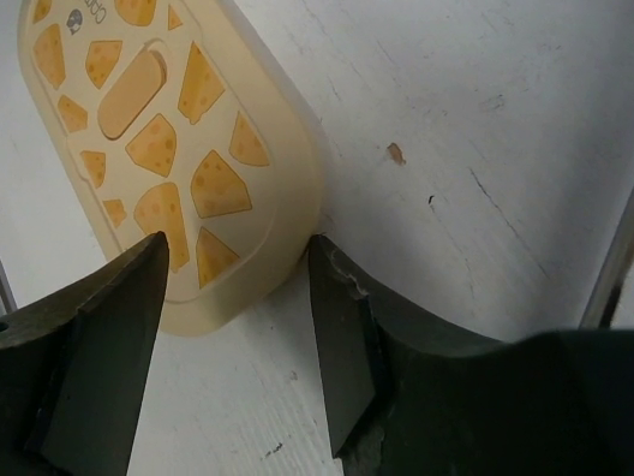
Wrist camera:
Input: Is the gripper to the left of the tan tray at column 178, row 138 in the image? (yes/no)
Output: no
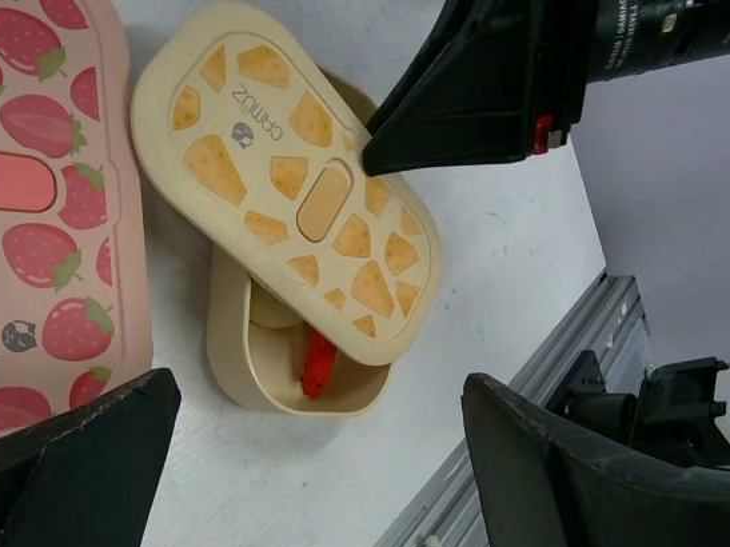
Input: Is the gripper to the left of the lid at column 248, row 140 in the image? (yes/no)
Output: no
